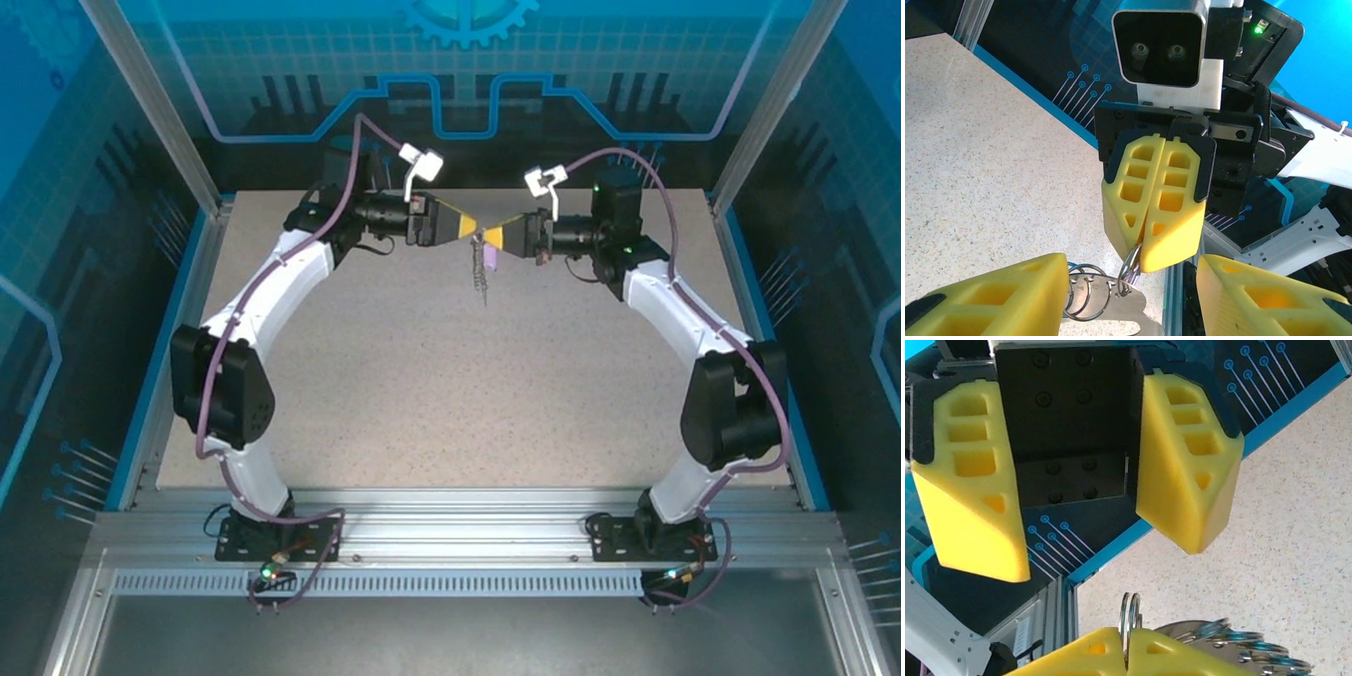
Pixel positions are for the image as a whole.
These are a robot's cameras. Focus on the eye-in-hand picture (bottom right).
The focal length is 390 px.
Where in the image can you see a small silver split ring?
(1128,609)

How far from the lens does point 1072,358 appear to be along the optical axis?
0.473 feet

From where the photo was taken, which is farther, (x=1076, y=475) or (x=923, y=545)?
(x=923, y=545)

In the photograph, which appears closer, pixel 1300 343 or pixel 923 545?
pixel 1300 343

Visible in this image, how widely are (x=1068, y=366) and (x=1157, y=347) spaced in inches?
1.41

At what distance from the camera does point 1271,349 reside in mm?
707

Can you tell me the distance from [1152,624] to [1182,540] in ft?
1.561

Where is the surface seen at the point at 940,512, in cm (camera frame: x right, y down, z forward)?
(-4.9, 0.1, 9.9)

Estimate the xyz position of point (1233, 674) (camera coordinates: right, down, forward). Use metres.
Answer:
(0.019, 0.029, 0.069)

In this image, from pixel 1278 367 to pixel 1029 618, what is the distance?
2.311 ft

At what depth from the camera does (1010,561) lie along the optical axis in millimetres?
95

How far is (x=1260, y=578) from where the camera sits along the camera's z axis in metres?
0.495

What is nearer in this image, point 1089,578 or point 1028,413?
point 1028,413

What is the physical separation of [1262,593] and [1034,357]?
0.422m

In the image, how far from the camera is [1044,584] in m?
0.870

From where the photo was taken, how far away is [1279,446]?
66.0 cm

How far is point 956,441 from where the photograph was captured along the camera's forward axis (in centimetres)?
11.1

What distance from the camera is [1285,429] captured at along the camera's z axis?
0.681 m
